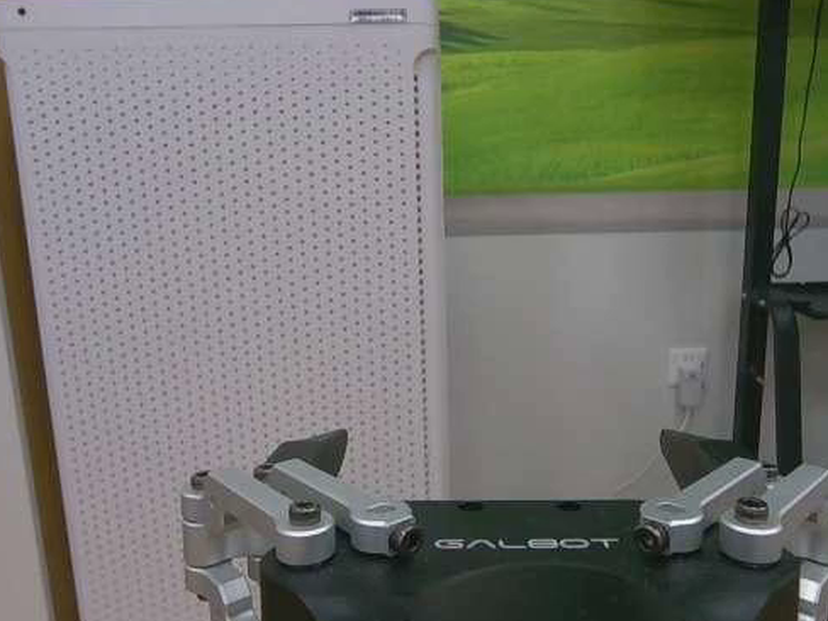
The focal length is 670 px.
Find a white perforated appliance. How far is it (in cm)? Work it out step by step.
Position in the image: (223, 297)
Edge pixels: (43, 343), (445, 334)
Span in pixels = √((445 - 43)² + (343 - 334)²) = 402 px
Real span ≈ 55.1 cm
Depth = focal length × real span / span in pixels = 670 × 55.1 / 402 = 91.8 cm
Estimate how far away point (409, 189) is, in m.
0.866
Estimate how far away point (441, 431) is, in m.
0.948
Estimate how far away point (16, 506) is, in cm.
97.8
